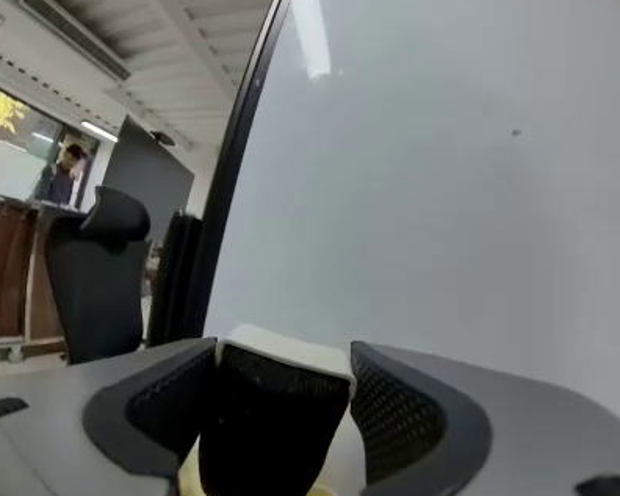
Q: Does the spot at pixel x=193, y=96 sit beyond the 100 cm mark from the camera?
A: yep
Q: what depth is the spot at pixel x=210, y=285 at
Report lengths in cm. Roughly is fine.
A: 15
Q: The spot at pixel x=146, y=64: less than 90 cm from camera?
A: nope
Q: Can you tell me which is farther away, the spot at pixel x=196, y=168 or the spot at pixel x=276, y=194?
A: spot at pixel x=196, y=168
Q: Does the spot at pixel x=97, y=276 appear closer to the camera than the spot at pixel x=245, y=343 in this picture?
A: nope
